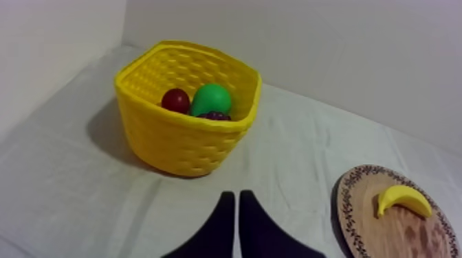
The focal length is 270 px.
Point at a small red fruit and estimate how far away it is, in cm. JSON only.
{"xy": [175, 99], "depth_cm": 41.3}
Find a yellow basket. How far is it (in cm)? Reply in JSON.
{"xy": [183, 143], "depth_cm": 29.6}
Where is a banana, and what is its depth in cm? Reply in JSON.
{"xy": [403, 195], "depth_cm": 38.5}
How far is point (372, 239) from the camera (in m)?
0.323
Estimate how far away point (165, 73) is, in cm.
44.2
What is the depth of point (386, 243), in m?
0.321
